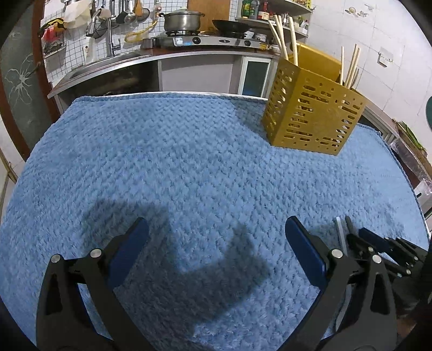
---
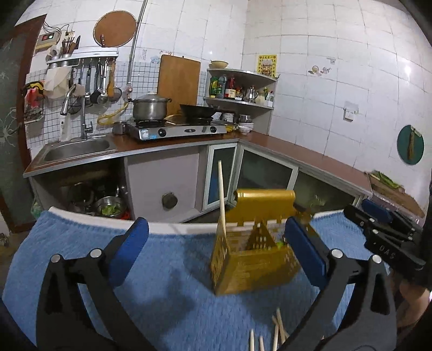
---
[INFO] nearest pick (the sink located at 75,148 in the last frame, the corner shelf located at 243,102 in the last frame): the sink
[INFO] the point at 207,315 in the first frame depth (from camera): 10.1 cm
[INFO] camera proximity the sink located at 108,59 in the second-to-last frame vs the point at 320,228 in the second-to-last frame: the point at 320,228 in the second-to-last frame
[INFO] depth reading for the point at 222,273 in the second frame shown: 20.1 cm
